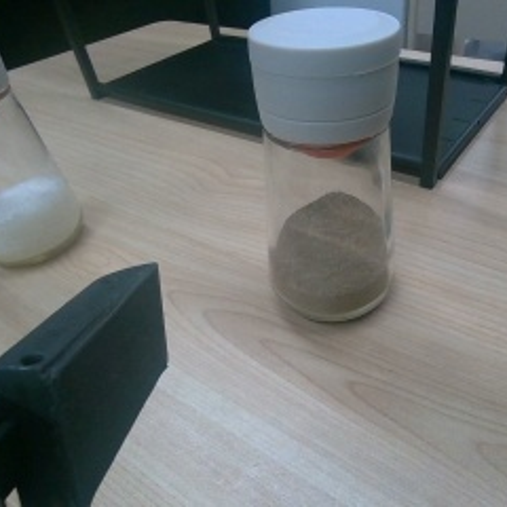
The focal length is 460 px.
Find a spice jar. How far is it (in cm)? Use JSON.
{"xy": [324, 49], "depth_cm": 15.3}
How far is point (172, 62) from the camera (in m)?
0.561
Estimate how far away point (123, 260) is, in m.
0.294
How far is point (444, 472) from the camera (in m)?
0.183
